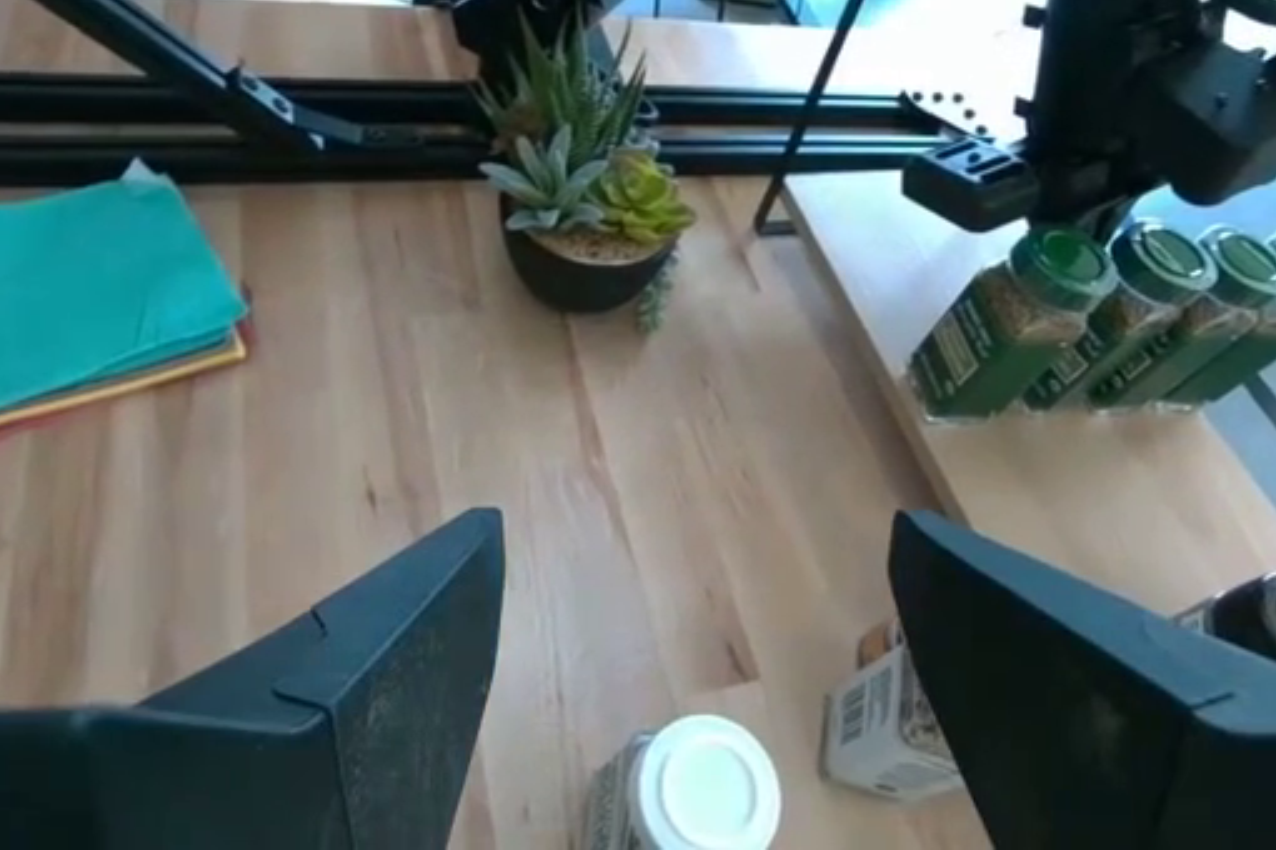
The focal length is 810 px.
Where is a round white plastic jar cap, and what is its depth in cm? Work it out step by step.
Pixel: (706, 796)
Edges: (631, 782), (776, 782)
Size in the image = 776 − 631 = 145 px
Actual size ≈ 4.5 cm
Distance from the camera = focal length × actual size / size in the image = 810 × 4.5 / 145 = 25.1 cm
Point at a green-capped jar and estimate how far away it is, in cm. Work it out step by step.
Pixel: (1014, 321)
Edges: (926, 407), (1093, 241)
Size in the image = √((1093 − 926)² + (407 − 241)²) = 235 px
Actual size ≈ 11.1 cm
Distance from the camera = focal length × actual size / size in the image = 810 × 11.1 / 235 = 38.3 cm
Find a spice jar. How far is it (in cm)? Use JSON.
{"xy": [1219, 316], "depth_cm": 38.3}
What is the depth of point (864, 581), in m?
0.416
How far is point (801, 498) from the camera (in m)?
0.436
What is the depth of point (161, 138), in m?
0.459
